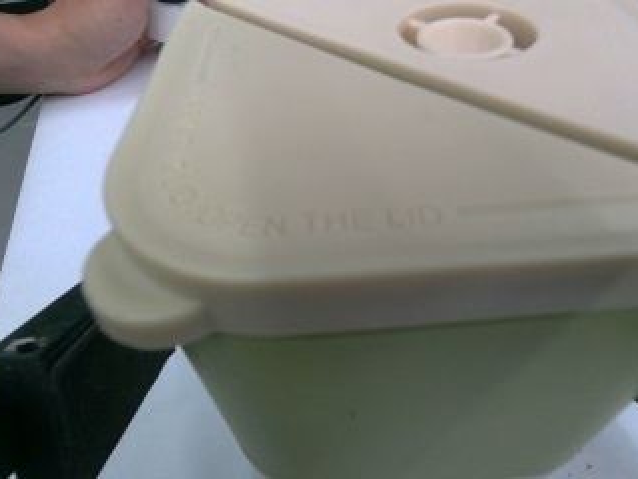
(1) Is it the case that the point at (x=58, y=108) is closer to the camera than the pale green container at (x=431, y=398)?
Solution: nope
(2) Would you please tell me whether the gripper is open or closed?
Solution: I'm afraid the photo doesn't show enough of the gripper to tell whether it is open or closed.
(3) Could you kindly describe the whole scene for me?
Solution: A pale green container with a beige lid fills most of the view, resting on a white surface. The lid has raised lettering that includes the words "OPEN THE LID". Part of a person's hand is visible at the upper left, and there is a dark object at the lower left.
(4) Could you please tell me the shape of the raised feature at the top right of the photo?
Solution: Round, like a ring.
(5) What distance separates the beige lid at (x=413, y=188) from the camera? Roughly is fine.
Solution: approximately 3 centimetres
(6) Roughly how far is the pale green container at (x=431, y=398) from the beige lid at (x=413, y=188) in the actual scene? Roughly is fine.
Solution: approximately 2 centimetres
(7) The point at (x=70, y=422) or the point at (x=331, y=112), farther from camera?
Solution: the point at (x=70, y=422)
